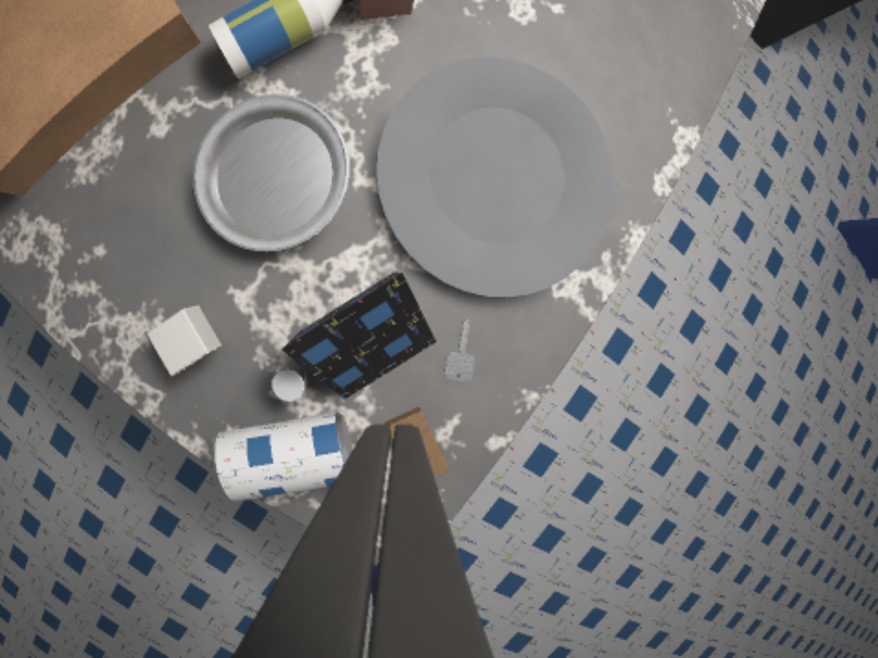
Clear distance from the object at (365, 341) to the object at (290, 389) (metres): 0.013
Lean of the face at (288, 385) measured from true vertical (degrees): 90
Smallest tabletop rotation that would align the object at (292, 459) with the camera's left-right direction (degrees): 11
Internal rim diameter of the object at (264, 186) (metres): 0.140
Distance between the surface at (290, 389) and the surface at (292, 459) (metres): 0.060
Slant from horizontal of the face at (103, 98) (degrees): 90
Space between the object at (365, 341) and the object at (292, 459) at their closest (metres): 0.016
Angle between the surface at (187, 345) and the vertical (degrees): 89
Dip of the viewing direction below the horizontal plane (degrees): 79
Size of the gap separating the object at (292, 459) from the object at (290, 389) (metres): 0.021
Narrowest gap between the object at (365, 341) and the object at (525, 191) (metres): 0.021
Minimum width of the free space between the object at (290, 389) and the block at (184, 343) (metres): 0.062
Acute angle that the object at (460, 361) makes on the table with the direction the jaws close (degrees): 81
